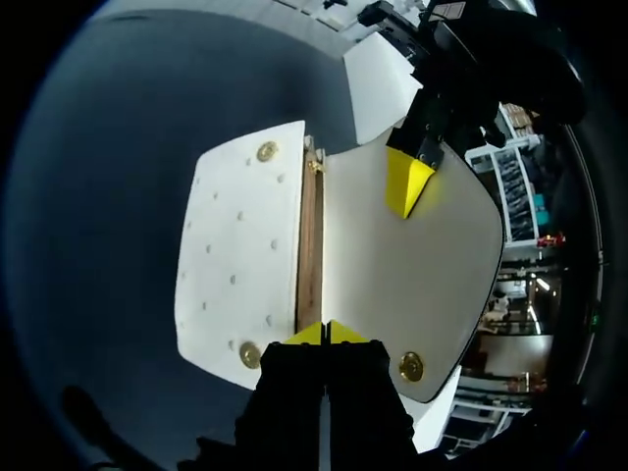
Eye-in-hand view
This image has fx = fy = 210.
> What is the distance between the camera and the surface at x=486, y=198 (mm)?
It's roughly 77 mm from the lens.
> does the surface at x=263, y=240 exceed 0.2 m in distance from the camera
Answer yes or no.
No
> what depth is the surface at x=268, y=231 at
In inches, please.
Depth: 5.4 in.
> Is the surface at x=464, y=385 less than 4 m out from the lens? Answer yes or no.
Yes
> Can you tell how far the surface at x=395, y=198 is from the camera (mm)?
120 mm or so.
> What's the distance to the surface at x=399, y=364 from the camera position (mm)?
It's 105 mm away.
